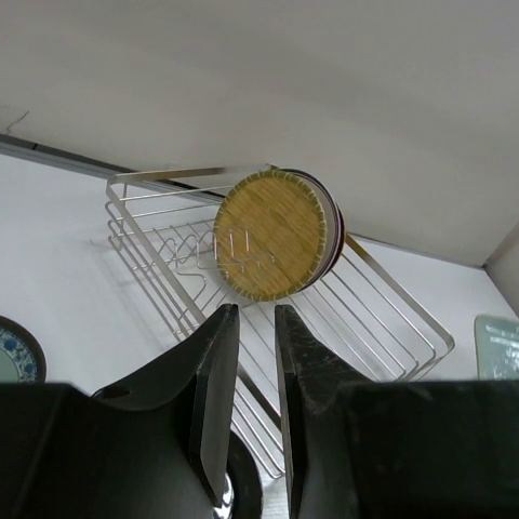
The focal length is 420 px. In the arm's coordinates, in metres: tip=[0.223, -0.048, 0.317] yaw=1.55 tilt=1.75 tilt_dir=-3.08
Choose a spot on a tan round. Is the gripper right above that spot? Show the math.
Tan round: at (271, 211)
Spot straight below the gripper: below the picture
Offset right in the picture ≈ 0.085 m
Offset up in the picture ≈ 0.384 m
Picture right, in the arm's axes = (cos(yaw), sin(yaw)) = (cos(1.55), sin(1.55)) = (0.021, 1.000)
Picture up, in the arm's axes = (-sin(yaw), cos(yaw)) = (-1.000, 0.021)
Move = offset right * picture right + offset up * picture up = 0.085 * (0.021, 1.000) + 0.384 * (-1.000, 0.021) = (-0.382, 0.093) m
Goal = tip + move = (0.223, -0.048) + (-0.382, 0.093) = (-0.159, 0.045) m
Length of the move = sqrt((-0.382)^2 + 0.093^2) = 0.393 m
Lined up (within 0.02 m)? 0.393 >= 0.02, so no
